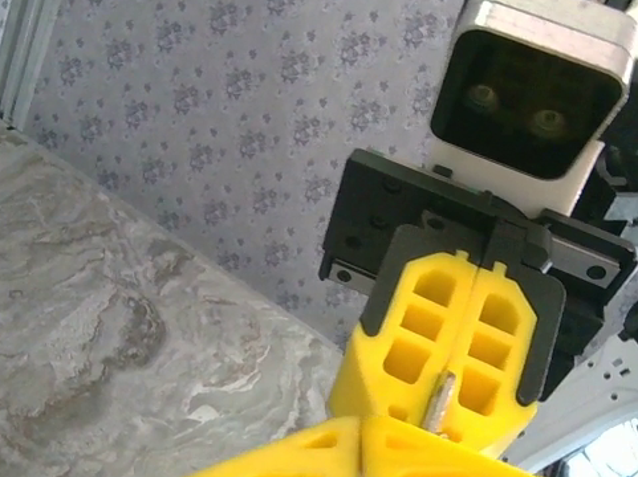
depth check: the surface at (409, 459) beyond the metal stub at (442, 398)?
no

am i right that the surface at (443, 13) is further from camera than the surface at (435, 418)
yes

For this photo, is the surface at (169, 217) or the surface at (572, 447) closer to the camera?
the surface at (572, 447)

Distance of the metal stub at (442, 398) relative to the surface at (271, 80)?
666 mm

Distance, the surface at (443, 13) to the surface at (435, 418)?
624 mm

Depth of the surface at (271, 80) from the viewer?
728 mm

The surface at (563, 274) to the surface at (572, 447), how far?
335 mm

